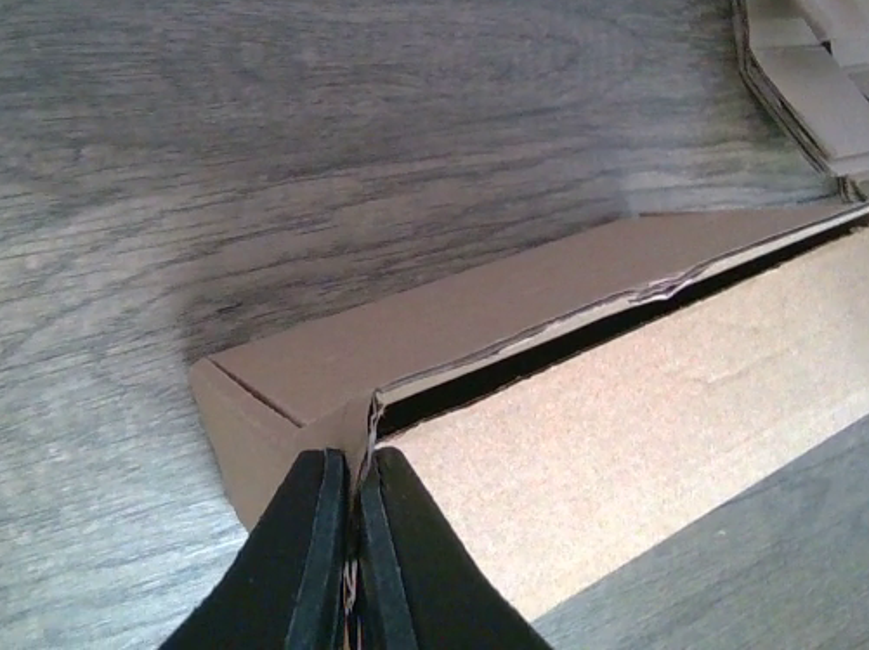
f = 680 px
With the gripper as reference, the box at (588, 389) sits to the right.
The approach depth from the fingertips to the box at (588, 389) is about 39mm.
